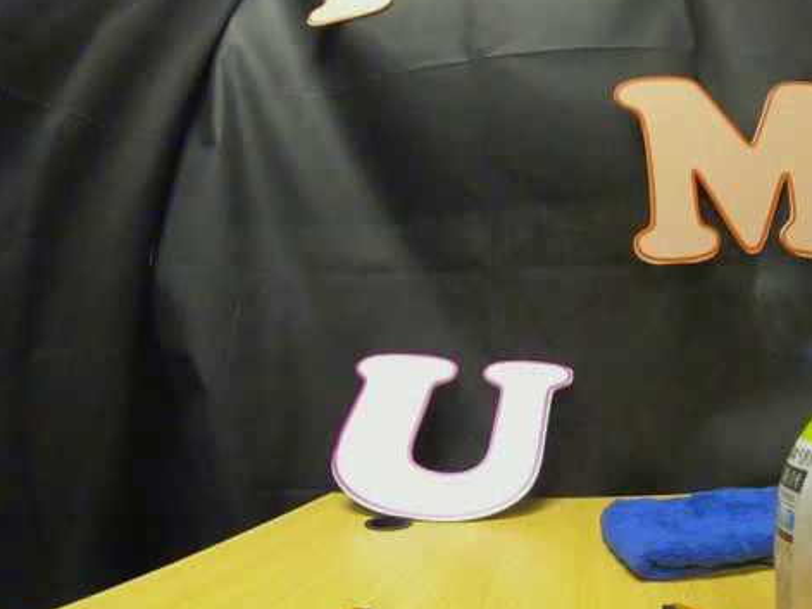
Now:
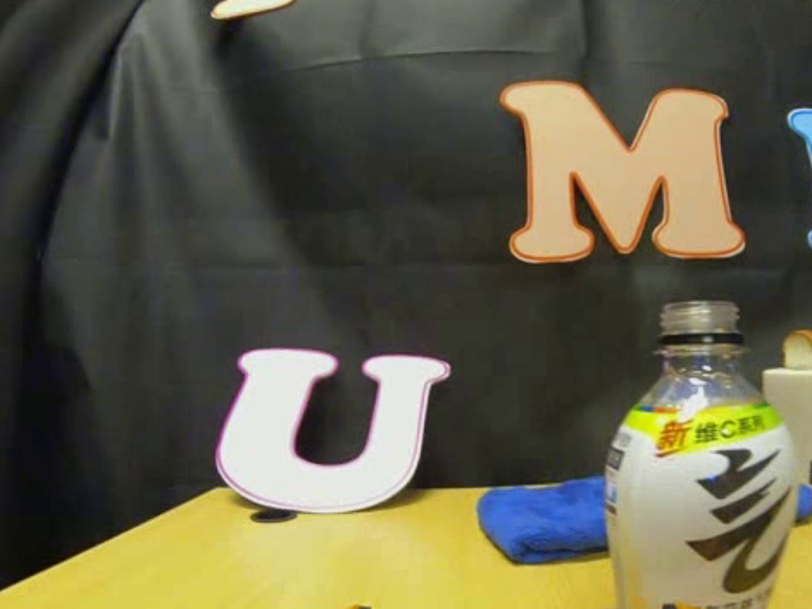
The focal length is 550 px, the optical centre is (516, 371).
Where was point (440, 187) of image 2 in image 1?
[558, 187]
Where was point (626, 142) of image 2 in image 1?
[746, 137]
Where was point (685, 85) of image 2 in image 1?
[800, 78]
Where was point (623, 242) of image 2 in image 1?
[750, 241]
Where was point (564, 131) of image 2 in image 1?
[682, 128]
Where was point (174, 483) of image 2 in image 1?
[288, 489]
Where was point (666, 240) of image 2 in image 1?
[794, 239]
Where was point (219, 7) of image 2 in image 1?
[314, 14]
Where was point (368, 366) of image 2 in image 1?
[489, 372]
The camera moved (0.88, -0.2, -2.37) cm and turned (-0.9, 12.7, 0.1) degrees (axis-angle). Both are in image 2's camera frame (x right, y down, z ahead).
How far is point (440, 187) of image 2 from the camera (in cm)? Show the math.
In image 1: (558, 187)
Lens distortion: too large to triangulate
Depth ≈ 68.5 cm
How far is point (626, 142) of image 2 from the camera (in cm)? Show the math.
In image 1: (746, 137)
Lens distortion: too large to triangulate
Depth ≈ 72.2 cm
